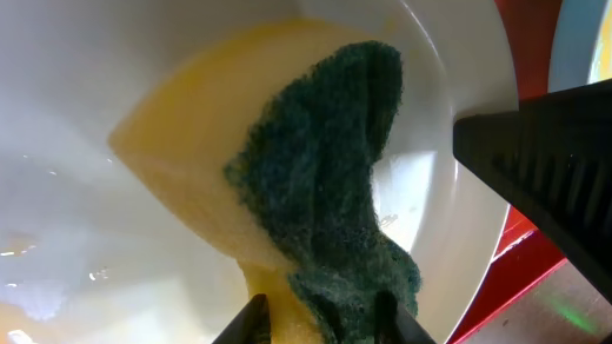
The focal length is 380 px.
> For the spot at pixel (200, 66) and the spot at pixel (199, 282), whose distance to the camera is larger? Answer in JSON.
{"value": "spot at pixel (199, 282)"}
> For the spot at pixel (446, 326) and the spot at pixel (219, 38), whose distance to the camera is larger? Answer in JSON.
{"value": "spot at pixel (446, 326)"}
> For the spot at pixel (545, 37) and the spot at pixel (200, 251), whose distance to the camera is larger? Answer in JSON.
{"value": "spot at pixel (545, 37)"}
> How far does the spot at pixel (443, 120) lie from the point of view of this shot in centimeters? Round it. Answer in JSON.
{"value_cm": 12}
